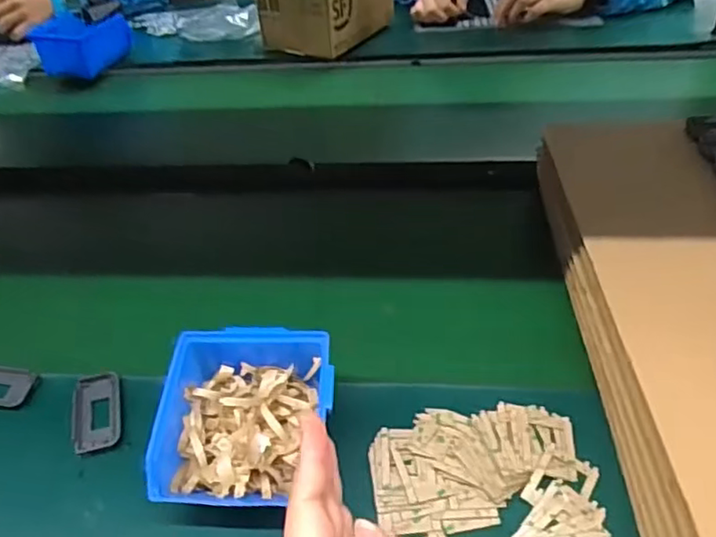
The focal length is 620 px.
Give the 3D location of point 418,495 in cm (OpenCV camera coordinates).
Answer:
(4.3, 16.4, 45.0)

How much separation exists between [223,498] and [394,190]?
48.5 cm

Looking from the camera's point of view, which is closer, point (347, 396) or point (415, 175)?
point (347, 396)

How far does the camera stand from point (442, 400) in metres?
0.505

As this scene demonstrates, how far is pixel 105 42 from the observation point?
938 millimetres

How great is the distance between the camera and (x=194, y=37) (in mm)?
1057

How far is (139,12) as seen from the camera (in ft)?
3.639

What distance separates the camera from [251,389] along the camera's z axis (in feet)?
1.599

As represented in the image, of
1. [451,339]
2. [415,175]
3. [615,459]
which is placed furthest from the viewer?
[415,175]

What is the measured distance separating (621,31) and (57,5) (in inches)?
37.69

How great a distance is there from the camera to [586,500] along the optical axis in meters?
0.450

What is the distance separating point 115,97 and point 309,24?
32.4 centimetres

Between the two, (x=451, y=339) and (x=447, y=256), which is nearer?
(x=451, y=339)

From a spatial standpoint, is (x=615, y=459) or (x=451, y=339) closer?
(x=615, y=459)

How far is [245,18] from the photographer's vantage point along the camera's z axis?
1.067 m

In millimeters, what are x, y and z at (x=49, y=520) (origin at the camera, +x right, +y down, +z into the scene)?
(-223, 182, 427)

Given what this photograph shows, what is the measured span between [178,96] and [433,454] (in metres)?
0.736

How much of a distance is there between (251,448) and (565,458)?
23.2cm

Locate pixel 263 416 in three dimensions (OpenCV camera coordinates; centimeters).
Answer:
(-7.2, 11.2, 46.0)

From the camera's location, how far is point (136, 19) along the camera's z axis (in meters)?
1.095

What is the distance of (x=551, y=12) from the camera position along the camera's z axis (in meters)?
1.054

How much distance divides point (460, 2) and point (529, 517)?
898 mm

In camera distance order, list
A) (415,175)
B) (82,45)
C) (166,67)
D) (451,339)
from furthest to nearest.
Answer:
(166,67) > (82,45) > (415,175) > (451,339)
